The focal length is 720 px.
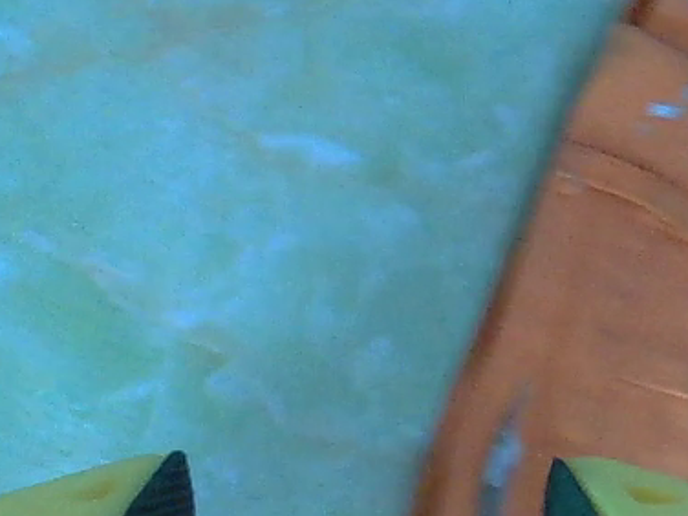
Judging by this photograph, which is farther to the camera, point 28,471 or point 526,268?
point 526,268

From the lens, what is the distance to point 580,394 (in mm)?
230

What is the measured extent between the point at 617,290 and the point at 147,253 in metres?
0.148

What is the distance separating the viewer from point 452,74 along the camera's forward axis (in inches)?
8.34

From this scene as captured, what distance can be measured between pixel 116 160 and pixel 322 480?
104 millimetres

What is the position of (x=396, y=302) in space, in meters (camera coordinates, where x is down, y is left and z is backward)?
(0.013, -0.015, -0.210)

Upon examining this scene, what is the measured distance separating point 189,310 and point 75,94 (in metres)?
0.060

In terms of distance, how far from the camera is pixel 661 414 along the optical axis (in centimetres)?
24.2

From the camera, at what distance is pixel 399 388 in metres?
0.212

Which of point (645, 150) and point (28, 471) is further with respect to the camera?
point (645, 150)

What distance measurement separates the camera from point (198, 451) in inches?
7.52

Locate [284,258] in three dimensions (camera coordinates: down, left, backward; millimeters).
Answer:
(0, 16, -196)

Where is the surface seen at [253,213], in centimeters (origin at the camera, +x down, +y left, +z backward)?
(-1.2, 2.4, -19.2)

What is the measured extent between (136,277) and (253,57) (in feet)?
0.212

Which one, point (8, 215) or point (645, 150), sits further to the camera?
point (645, 150)

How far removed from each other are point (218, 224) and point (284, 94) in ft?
0.129

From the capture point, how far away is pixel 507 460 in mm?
222

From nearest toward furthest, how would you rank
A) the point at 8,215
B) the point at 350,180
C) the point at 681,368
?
the point at 8,215 → the point at 350,180 → the point at 681,368

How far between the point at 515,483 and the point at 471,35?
13.7 cm

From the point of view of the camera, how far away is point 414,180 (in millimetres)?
210

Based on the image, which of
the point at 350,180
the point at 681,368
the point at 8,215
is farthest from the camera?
the point at 681,368

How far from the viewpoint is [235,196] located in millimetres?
190

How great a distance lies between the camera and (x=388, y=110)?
205 millimetres
